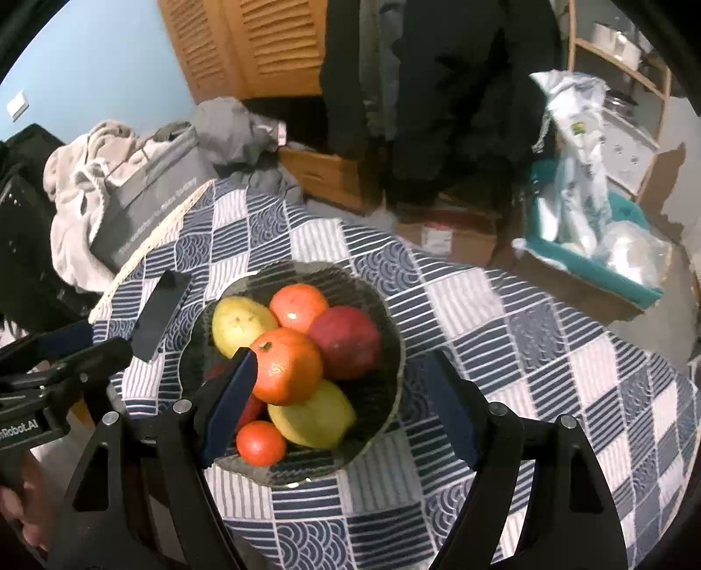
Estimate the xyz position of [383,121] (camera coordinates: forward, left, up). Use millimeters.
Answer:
(469, -89, 326)

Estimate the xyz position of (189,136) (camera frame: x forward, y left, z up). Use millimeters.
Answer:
(442, 312, 307)

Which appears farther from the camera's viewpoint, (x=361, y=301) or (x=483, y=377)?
(x=361, y=301)

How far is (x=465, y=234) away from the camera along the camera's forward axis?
24.05 inches

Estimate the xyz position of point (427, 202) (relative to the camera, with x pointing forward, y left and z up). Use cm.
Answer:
(73.5, -25.8, 23.7)

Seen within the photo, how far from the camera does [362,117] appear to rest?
0.493 m

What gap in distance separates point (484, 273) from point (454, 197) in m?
0.534

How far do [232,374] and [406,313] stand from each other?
9.13 inches

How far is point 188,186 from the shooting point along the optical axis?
493 mm

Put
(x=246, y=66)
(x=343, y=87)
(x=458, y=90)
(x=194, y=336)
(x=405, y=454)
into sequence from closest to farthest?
(x=405, y=454) < (x=194, y=336) < (x=458, y=90) < (x=343, y=87) < (x=246, y=66)

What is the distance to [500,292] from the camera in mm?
271

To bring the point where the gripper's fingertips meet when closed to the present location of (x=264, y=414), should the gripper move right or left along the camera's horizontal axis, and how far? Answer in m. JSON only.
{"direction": "left", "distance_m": 0.073}

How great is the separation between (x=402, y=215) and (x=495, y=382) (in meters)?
0.570

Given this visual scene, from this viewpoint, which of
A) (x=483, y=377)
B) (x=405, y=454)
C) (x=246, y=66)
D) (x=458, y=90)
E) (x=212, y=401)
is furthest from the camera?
(x=246, y=66)

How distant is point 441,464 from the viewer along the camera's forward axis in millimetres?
192

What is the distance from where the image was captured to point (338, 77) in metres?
0.444

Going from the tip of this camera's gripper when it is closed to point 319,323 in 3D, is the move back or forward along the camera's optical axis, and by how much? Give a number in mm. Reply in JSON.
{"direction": "forward", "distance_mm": 112}

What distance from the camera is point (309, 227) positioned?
0.370m

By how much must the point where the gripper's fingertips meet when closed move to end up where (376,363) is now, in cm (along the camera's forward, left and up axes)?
(10.7, -3.3, -3.5)

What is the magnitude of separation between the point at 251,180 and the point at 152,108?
58.3cm

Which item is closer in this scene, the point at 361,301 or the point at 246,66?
the point at 361,301

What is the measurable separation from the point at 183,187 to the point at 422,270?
503 mm

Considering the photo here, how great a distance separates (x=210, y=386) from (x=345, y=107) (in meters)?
0.583

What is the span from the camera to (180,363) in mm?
259

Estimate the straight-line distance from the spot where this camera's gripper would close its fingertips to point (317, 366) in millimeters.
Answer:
70

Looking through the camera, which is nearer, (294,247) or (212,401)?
(212,401)

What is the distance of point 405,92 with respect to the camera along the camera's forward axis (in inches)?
14.59
